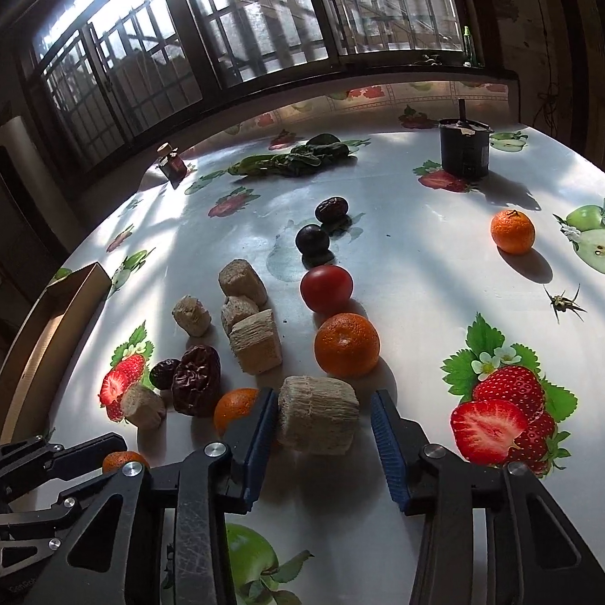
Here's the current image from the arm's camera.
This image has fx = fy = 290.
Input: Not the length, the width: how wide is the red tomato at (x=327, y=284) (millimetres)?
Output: 31
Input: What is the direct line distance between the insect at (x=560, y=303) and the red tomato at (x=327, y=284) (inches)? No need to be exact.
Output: 6
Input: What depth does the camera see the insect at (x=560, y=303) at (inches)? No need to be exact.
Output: 5
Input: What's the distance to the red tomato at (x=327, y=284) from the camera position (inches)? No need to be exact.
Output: 6
